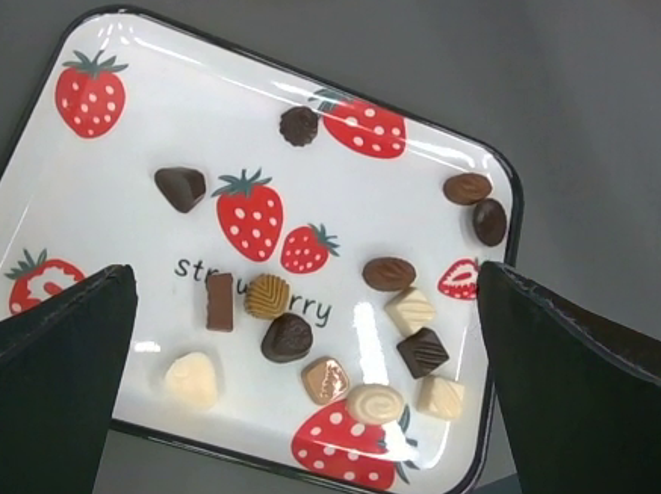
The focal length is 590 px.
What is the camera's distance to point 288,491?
37.9cm

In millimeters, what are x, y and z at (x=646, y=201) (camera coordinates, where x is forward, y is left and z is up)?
(514, -270, 39)

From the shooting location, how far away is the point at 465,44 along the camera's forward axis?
0.492m

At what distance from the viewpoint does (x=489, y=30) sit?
502 mm

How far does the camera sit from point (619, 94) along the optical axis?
532mm

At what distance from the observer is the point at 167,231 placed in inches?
15.07

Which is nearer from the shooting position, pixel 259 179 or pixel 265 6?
pixel 259 179

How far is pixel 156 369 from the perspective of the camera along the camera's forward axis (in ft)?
1.192

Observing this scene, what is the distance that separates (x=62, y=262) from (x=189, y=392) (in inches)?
4.42

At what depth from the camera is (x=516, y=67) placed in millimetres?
503

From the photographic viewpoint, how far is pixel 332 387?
1.274ft

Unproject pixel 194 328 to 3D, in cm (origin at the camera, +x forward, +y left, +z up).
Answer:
(37.6, 8.7, -5.1)

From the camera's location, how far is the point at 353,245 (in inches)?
16.58

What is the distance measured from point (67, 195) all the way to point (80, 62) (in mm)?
93

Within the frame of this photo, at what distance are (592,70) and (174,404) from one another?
448mm

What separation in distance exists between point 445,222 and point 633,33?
0.957 feet

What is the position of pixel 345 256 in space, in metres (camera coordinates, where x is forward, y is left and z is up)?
(0.418, -0.010, -0.006)

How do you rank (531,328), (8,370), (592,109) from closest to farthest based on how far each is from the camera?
(8,370) < (531,328) < (592,109)

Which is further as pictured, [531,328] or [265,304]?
[265,304]

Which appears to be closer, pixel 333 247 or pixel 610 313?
pixel 333 247

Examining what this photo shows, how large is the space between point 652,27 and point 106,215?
0.529 m

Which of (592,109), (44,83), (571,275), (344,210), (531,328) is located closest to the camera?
(531,328)

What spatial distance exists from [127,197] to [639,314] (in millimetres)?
403
